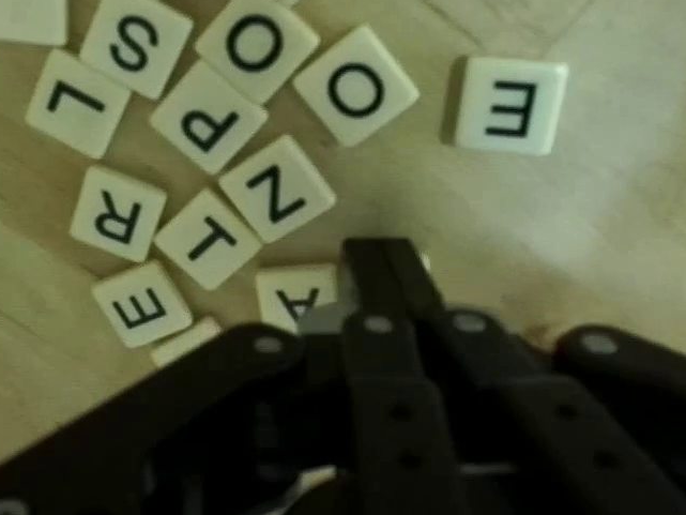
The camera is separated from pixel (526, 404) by one hundred four millimetres.
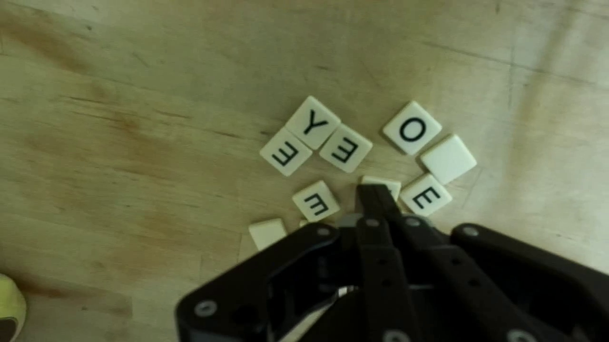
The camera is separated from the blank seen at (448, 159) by one hundred sixty-two millimetres.
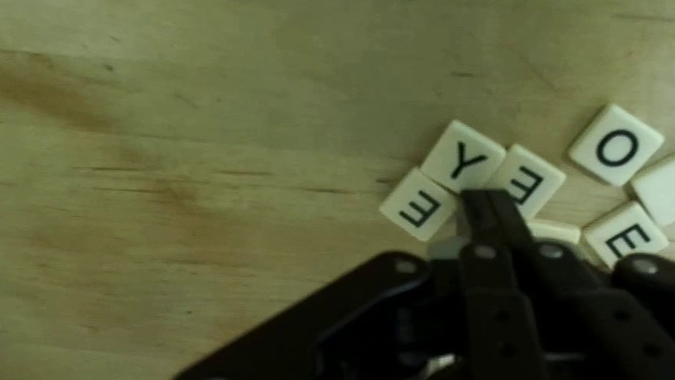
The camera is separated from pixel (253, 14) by one hundred fifty-six millimetres.
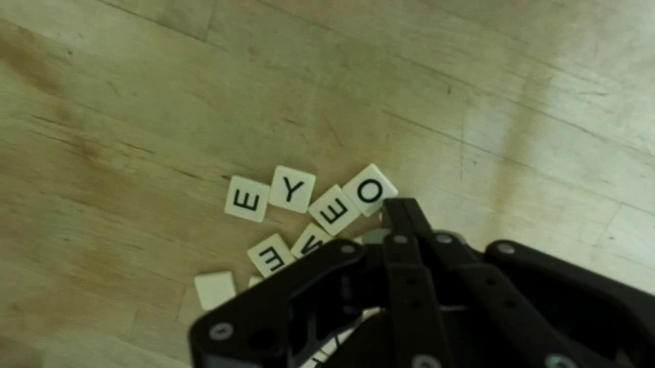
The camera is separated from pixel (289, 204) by one hundred seventy-five millimetres.
